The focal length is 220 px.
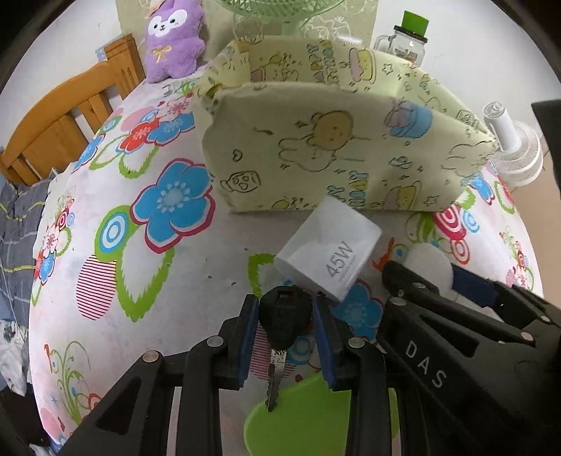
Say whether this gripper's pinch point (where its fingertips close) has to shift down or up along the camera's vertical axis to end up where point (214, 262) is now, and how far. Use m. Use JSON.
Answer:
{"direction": "up", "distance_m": 0.023}

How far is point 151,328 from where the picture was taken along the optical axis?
12.0 centimetres

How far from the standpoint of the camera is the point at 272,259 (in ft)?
0.475

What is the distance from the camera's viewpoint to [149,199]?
0.536ft

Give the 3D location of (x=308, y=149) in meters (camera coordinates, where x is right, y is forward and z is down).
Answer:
(0.012, 0.098, -0.047)

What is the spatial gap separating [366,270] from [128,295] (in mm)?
176

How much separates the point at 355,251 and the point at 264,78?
0.633 ft

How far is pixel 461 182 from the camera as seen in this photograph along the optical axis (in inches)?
4.71

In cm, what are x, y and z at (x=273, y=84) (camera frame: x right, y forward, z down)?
(-0.4, 6.8, -6.3)

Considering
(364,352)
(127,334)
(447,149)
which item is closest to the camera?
(364,352)

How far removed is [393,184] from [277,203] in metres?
0.080

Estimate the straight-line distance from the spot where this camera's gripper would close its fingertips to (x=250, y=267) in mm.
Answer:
32

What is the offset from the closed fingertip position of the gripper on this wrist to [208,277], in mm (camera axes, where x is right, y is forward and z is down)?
(-50, 7, -13)

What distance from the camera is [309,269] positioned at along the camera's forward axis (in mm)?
116

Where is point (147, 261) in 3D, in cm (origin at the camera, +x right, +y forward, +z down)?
(-10.3, 14.0, 1.2)

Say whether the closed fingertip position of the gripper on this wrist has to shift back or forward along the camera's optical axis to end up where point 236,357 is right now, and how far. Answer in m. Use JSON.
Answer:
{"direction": "back", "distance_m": 0.060}

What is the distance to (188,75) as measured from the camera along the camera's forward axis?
29.7 centimetres

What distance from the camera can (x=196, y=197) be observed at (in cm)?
16.5

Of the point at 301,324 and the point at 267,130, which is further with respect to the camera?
the point at 301,324

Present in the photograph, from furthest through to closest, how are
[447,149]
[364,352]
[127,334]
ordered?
[127,334] > [447,149] > [364,352]

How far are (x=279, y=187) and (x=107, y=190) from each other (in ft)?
0.630

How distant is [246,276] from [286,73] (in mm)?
200

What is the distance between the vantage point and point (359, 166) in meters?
0.109

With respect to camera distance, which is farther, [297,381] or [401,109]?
[297,381]

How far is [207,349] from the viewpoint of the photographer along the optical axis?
70 mm

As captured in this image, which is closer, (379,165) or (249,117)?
(249,117)

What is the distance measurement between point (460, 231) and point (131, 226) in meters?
0.308
